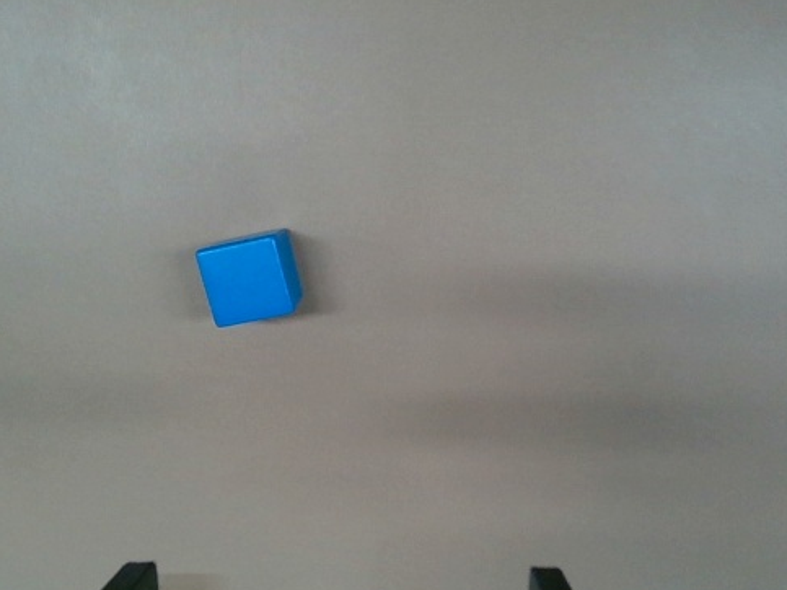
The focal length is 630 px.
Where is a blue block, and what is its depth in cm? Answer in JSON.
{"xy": [250, 279], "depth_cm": 38.0}
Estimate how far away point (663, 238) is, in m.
0.424
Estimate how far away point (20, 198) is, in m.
0.408
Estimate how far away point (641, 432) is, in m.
0.466
